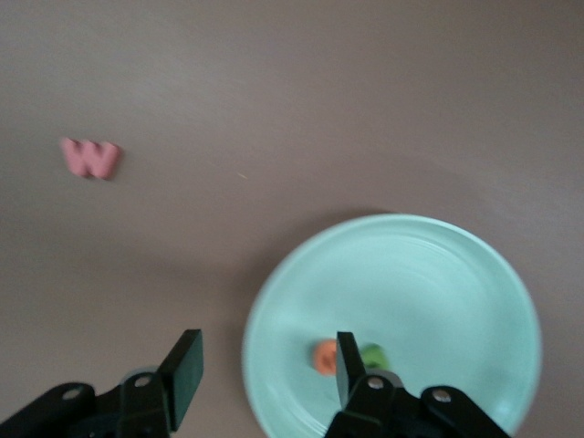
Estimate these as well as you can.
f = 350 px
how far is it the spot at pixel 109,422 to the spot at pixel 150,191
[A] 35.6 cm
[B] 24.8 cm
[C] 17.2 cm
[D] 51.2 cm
C
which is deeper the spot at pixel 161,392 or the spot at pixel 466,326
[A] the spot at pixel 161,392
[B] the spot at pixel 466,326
B
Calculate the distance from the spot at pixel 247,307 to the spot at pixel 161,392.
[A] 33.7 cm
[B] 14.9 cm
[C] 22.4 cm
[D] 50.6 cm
B
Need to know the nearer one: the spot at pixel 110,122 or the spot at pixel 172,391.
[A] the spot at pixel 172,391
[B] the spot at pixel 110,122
A
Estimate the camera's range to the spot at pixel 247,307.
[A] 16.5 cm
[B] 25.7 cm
B
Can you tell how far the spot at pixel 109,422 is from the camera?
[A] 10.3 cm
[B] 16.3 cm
A
